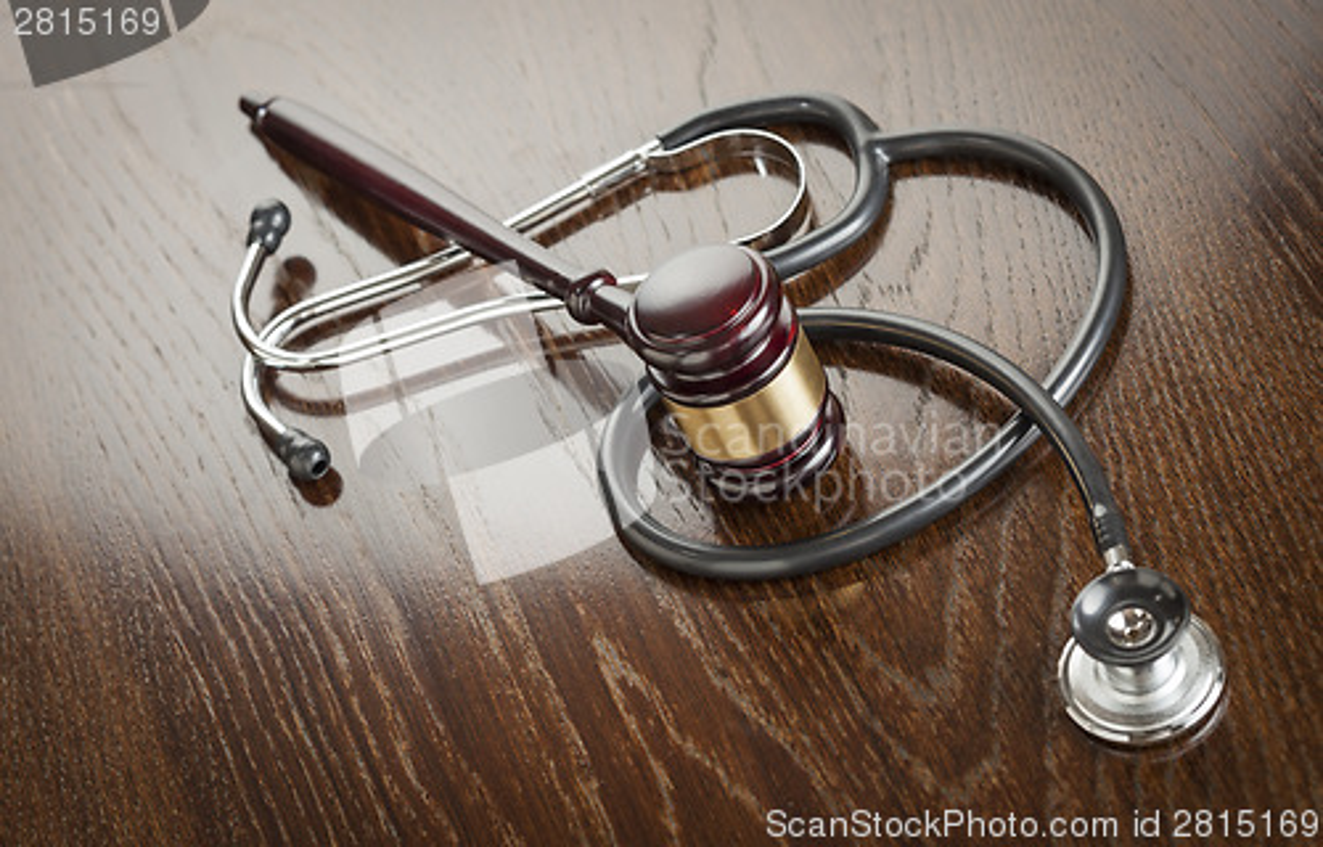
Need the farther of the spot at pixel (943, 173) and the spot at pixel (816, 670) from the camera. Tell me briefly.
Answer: The spot at pixel (943, 173) is the farther one.
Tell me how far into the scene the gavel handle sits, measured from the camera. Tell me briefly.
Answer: It's roughly 0.847 meters from the lens.
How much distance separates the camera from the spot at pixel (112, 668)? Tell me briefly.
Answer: 0.779 meters from the camera.
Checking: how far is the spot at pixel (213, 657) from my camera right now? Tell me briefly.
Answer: 0.769 meters or so.
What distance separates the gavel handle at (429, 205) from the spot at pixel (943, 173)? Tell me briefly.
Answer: About 0.179 meters, straight-line.
